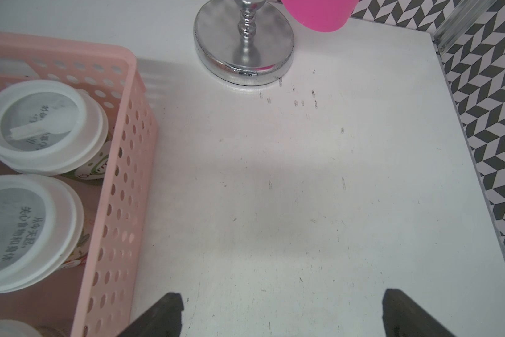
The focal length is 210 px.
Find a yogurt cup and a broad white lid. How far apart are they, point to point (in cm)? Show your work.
Yogurt cup: pixel (23, 220), depth ~ 14.3 cm
Broad white lid: pixel (54, 153), depth ~ 15.0 cm
Offset in the image plane ~ 4.6 cm
Depth offset = 15.0 - 14.3 = 0.7 cm
Distance = sqrt(offset in the image plane**2 + depth offset**2) = sqrt(4.6**2 + 0.7**2) = 4.7 cm
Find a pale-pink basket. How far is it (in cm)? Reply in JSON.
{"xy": [97, 67], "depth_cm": 18.6}
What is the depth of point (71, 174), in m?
0.176
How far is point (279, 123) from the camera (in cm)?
29.2
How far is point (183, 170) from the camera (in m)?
0.244
